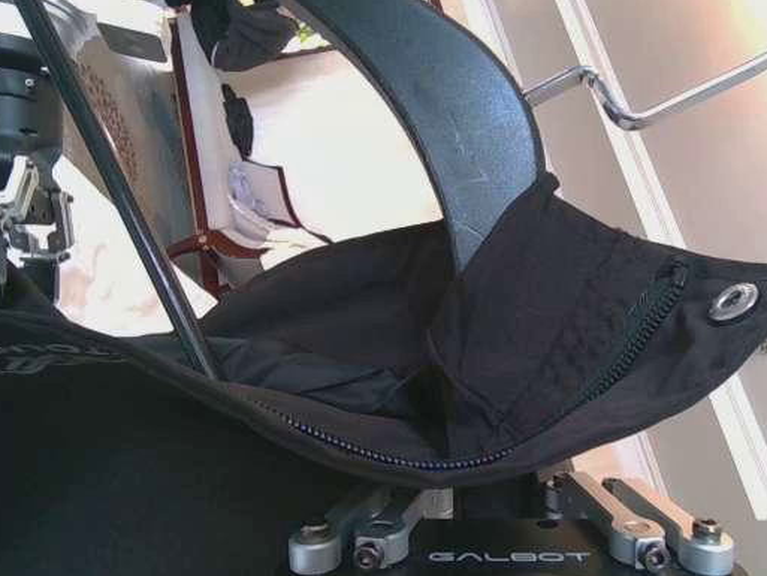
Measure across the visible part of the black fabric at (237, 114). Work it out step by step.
Actual span ≈ 49.2 cm
Opposite edges: (231, 87), (248, 156)
Span in the image = sqrt((248 - 231)^2 + (156 - 87)^2) = 71 px
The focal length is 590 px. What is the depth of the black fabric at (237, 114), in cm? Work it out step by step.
Distance = focal length * actual span / span in the image = 590 * 49.2 / 71 = 408.8 cm
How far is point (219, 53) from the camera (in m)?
3.635
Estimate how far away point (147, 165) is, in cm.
327.4
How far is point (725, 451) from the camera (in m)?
2.855
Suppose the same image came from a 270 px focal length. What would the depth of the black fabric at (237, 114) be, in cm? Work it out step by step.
Distance = focal length * actual span / span in the image = 270 * 49.2 / 71 = 187.1 cm
